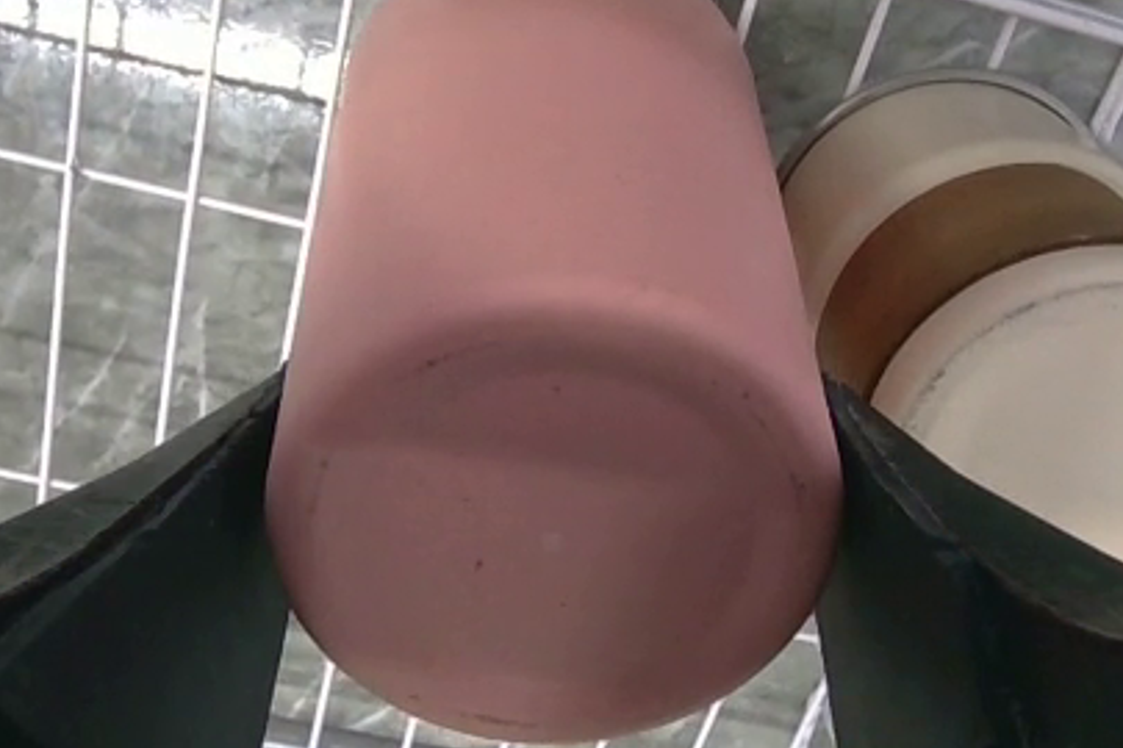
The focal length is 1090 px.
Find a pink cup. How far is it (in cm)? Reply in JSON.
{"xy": [550, 331], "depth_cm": 10.3}
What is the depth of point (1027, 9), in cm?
21.2
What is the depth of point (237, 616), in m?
0.114
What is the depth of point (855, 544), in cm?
11.1
